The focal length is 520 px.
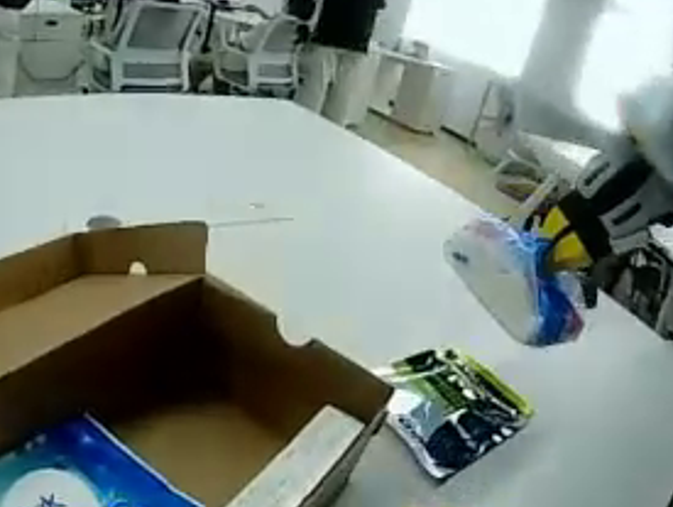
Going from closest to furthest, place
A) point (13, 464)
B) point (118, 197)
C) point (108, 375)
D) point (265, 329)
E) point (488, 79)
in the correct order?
1. point (13, 464)
2. point (108, 375)
3. point (265, 329)
4. point (118, 197)
5. point (488, 79)

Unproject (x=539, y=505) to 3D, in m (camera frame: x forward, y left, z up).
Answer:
(0.357, -0.170, -0.197)

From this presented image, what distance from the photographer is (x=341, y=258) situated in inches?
24.31

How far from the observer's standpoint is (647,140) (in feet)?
0.930

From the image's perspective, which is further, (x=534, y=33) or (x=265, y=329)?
(x=534, y=33)

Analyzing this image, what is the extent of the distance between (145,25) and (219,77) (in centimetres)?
93.8

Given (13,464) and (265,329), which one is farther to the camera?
(265,329)

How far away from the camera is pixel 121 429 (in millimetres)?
307

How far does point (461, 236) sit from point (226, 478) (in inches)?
9.24

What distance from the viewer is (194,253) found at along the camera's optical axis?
35.5 centimetres

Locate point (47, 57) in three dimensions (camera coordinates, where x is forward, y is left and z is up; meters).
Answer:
(2.419, 1.578, 1.140)

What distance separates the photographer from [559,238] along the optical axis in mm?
366

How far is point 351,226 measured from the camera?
707 millimetres

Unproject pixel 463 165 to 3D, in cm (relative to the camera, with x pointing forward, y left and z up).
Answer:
(403.7, -103.3, 71.0)

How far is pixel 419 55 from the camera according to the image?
454.7cm

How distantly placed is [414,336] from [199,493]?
291 millimetres

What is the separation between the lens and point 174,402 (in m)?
0.344

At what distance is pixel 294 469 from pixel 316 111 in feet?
11.197

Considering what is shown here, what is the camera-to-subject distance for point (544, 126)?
4181 mm

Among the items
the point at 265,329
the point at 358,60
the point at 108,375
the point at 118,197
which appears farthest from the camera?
the point at 358,60

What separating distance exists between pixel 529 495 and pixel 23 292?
1.457ft

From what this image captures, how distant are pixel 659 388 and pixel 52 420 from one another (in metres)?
0.690

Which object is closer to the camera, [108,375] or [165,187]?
[108,375]
